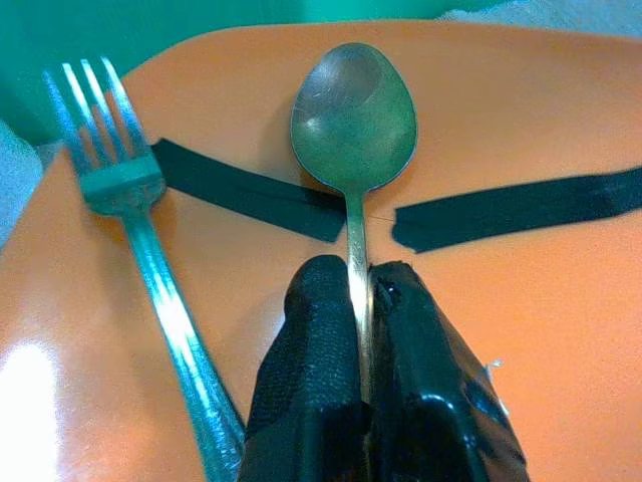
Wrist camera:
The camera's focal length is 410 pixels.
**What is the depth value of the point at (262, 335)?**
4.2 inches

**At which pixel can you see the shiny metal spoon, and how far away, in inches?**
(353, 119), 4.7 inches

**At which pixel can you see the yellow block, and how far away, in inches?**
Not in the image

**Please estimate how far the point at (137, 198) lies from the point at (364, 166).**
2.6 inches

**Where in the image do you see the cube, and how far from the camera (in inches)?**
Not in frame

